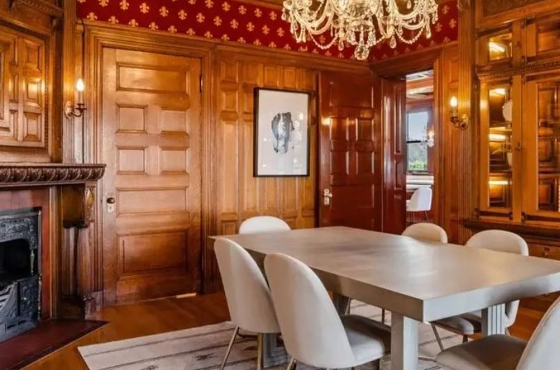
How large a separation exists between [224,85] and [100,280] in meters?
2.14

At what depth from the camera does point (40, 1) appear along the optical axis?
3.96m

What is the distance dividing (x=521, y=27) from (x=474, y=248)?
2.34 metres

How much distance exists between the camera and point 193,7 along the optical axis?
16.1 ft

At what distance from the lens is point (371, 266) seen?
2427 mm

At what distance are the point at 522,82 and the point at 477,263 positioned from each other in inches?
94.5

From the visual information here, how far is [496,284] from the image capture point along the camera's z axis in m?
2.02

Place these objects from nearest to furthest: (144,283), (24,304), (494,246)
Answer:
(494,246)
(24,304)
(144,283)

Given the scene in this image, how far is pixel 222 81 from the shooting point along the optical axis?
5.06 metres

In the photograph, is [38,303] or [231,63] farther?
[231,63]

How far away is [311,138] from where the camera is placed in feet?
18.3

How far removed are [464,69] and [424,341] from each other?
2.53 meters

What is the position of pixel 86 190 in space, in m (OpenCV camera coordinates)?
(-1.53, 0.04, 4.15)

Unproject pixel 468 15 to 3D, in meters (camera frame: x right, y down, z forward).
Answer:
(1.77, -1.59, 4.60)

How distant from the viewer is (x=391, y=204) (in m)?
6.03

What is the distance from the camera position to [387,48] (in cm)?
563

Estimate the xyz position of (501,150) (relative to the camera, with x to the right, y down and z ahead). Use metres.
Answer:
(1.98, -0.31, 4.43)

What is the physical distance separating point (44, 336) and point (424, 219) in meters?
6.94

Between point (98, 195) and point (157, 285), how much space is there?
101 centimetres

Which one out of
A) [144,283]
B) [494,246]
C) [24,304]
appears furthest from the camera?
[144,283]

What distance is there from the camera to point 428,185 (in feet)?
31.7

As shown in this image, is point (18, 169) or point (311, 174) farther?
point (311, 174)
